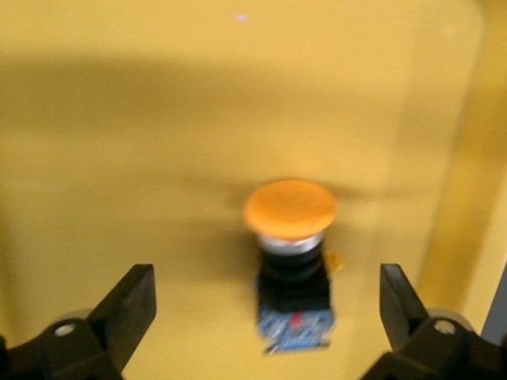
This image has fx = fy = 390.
Would the part of the yellow tray near (170,58) be in the half of this photo touching the neighbouring image if the neighbour went on the left?

yes

To centre the yellow tray near (170,58) in view, should the wrist camera pan right or left?

left

